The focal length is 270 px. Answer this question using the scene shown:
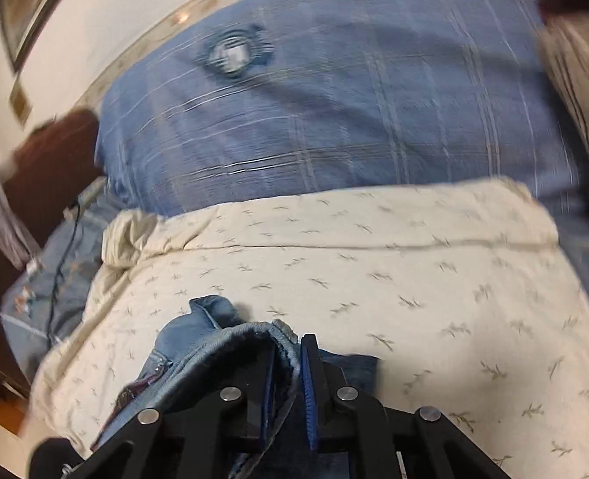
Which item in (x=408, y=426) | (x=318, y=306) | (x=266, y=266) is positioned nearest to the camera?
(x=408, y=426)

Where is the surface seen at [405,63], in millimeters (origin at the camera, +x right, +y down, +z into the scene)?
(167, -270, 317)

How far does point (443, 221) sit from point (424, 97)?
19.4cm

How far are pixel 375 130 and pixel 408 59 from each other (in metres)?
0.13

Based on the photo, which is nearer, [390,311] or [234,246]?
[390,311]

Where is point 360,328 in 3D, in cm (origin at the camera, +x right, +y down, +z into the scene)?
(6.2, 8.1, 23.5)

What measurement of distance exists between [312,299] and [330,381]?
0.672 ft

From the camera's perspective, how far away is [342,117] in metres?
0.39

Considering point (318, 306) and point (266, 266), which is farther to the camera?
point (266, 266)

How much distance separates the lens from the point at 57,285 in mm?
413

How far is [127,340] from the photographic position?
0.33 meters

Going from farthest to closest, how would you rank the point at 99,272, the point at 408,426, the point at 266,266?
the point at 99,272, the point at 266,266, the point at 408,426

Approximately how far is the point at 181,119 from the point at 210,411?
0.56 meters

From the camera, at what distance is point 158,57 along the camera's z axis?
46.1cm

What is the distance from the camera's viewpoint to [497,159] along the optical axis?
0.31 m

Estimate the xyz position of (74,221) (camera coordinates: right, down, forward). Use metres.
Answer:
(-0.597, -0.070, 0.555)

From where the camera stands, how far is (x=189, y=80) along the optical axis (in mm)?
450

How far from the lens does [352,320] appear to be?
0.24m

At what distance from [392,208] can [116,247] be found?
1.693 ft

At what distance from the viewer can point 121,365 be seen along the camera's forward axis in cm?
29.2

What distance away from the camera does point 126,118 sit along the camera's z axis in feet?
1.77

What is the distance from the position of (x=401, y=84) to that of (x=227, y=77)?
30.2 centimetres
